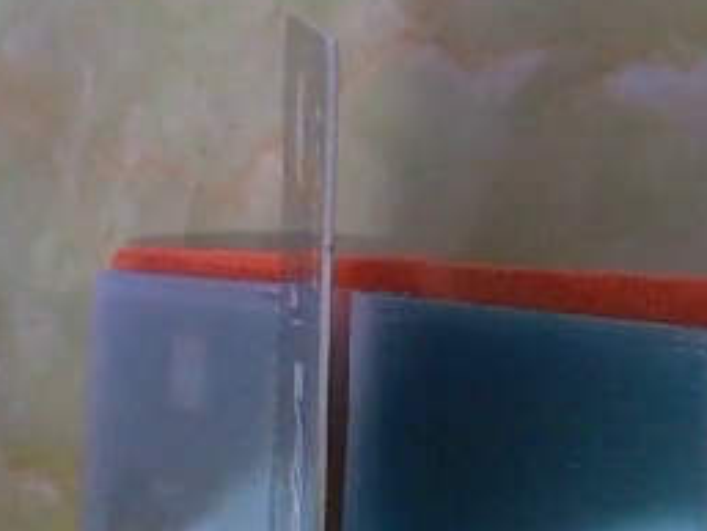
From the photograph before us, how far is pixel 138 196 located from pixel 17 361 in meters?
0.06

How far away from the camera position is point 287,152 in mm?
162

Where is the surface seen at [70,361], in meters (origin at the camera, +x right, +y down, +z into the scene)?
(-0.056, 0.019, 0.209)

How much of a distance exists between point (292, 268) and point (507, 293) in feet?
0.11

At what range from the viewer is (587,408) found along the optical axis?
112mm

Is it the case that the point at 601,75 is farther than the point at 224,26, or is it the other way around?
the point at 224,26

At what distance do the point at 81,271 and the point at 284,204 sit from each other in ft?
0.20

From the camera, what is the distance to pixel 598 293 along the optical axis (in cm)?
12.3

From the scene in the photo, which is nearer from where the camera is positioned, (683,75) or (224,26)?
(683,75)

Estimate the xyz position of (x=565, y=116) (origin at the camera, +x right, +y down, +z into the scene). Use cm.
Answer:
(2.5, -1.8, 12.7)

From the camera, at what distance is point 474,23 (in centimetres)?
13.7

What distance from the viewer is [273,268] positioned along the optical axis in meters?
0.16

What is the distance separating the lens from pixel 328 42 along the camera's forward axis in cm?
15.3

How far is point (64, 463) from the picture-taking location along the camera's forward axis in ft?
0.69

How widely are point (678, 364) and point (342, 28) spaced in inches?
2.93

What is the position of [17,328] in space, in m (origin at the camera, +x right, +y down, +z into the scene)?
(-0.071, 0.013, 0.225)

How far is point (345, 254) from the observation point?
153mm

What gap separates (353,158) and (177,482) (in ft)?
0.19

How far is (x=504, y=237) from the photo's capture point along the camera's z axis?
0.437 ft

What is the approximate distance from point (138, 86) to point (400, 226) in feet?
0.23
